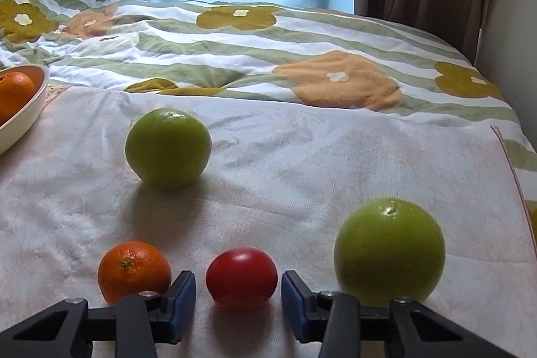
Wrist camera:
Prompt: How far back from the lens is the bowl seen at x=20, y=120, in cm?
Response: Looks like 24.6cm.

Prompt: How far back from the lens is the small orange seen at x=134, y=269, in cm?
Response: Looks like 14.6cm.

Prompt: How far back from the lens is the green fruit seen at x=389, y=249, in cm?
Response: Looks like 12.9cm.

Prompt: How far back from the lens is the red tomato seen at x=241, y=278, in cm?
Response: Looks like 13.1cm.

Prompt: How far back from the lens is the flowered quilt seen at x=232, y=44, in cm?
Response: Looks like 81.7cm.

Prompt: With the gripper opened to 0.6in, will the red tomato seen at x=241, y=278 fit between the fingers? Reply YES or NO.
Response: NO.

